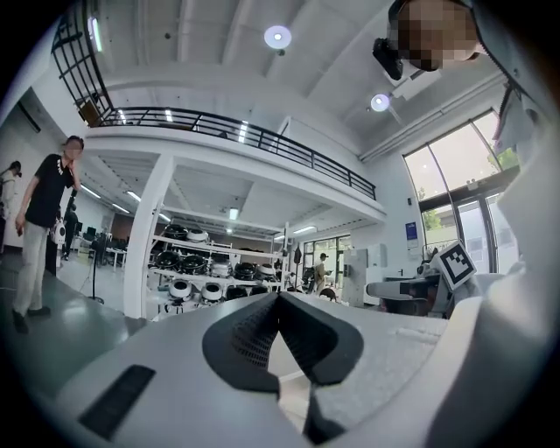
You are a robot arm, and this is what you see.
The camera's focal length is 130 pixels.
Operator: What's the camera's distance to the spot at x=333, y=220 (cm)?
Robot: 437 cm
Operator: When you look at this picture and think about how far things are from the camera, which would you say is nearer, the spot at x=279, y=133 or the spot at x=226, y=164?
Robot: the spot at x=226, y=164
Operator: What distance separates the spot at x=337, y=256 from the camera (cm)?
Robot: 500 cm
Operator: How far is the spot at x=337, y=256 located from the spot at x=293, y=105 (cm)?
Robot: 553 cm
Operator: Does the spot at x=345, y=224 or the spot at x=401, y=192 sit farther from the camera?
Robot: the spot at x=345, y=224
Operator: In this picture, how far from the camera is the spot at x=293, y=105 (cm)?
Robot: 314 cm
